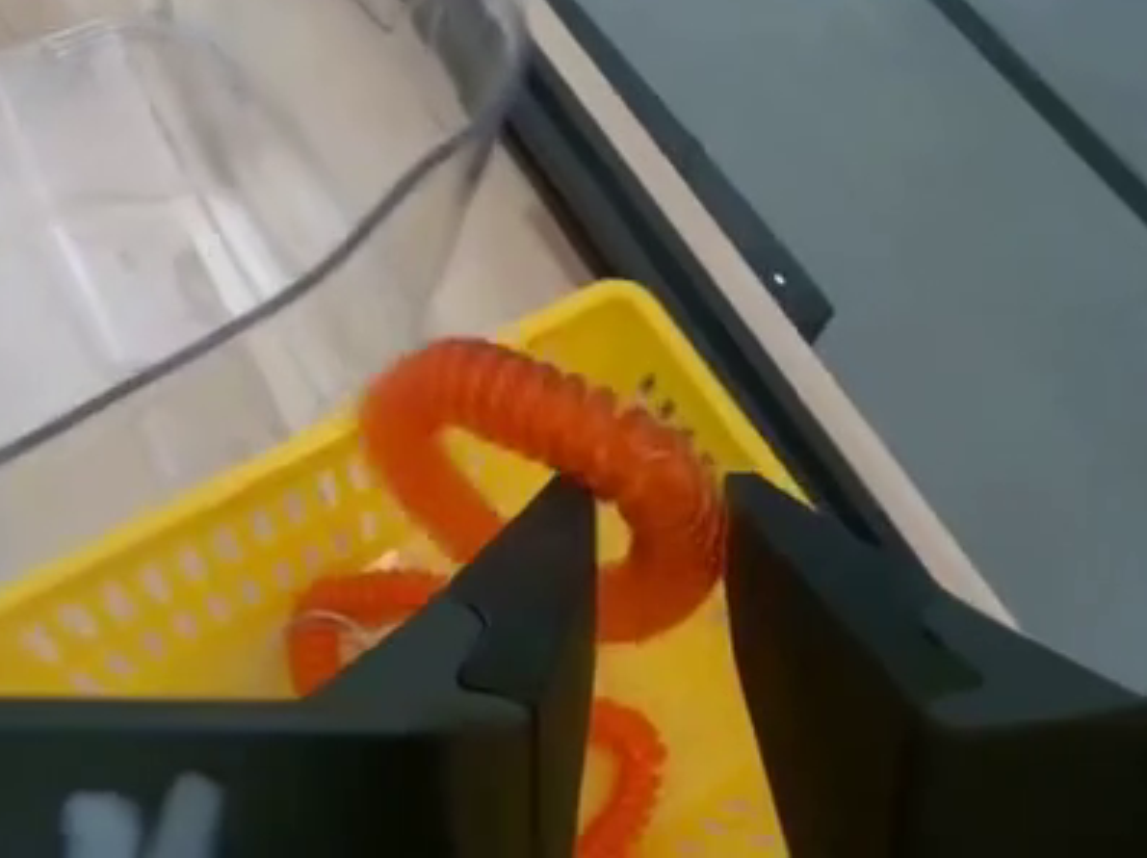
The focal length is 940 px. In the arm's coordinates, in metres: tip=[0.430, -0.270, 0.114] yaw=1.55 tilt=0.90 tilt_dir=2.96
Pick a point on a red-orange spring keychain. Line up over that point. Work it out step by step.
Red-orange spring keychain: pixel (472, 385)
Where the gripper would land: (659, 502)
Gap right in the picture ≈ -0.022 m
Gap up in the picture ≈ 0.011 m
Picture right, in the arm's axes = (cos(yaw), sin(yaw)) = (cos(1.55), sin(1.55)) = (0.021, 1.000)
Picture up, in the arm's axes = (-sin(yaw), cos(yaw)) = (-1.000, 0.021)
Move = gap right * picture right + gap up * picture up = -0.022 * (0.021, 1.000) + 0.011 * (-1.000, 0.021) = (-0.011, -0.022) m
New position = tip + move = (0.430, -0.270) + (-0.011, -0.022) = (0.419, -0.292) m
Length of the move = sqrt((-0.011)^2 + (-0.022)^2) = 0.025 m
Lined up already (within 0.02 m)? 0.025 >= 0.02, so no
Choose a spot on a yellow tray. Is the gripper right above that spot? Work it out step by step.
Yellow tray: pixel (145, 616)
Where the gripper would land: (659, 502)
Gap right in the picture ≈ -0.072 m
Gap up in the picture ≈ 0.004 m
Picture right, in the arm's axes = (cos(yaw), sin(yaw)) = (cos(1.55), sin(1.55)) = (0.021, 1.000)
Picture up, in the arm's axes = (-sin(yaw), cos(yaw)) = (-1.000, 0.021)
Move = gap right * picture right + gap up * picture up = -0.072 * (0.021, 1.000) + 0.004 * (-1.000, 0.021) = (-0.006, -0.072) m
New position = tip + move = (0.430, -0.270) + (-0.006, -0.072) = (0.424, -0.342) m
Length of the move = sqrt((-0.006)^2 + (-0.072)^2) = 0.072 m
Lined up (within 0.02 m)? 0.072 >= 0.02, so no
